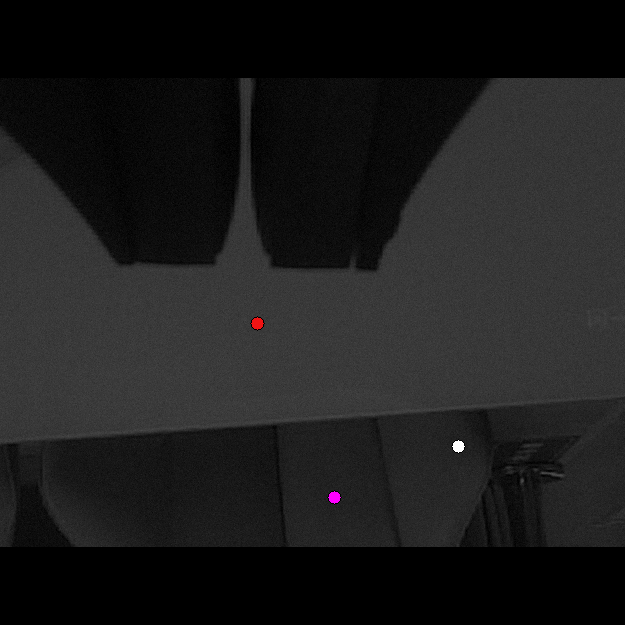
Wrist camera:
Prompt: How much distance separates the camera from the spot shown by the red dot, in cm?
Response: About 68.3 centimeters

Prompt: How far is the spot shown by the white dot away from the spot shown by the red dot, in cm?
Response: About 42.3 centimeters

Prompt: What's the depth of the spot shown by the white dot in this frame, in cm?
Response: About 103.7 centimeters

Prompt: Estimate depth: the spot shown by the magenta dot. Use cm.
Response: About 113.7 centimeters

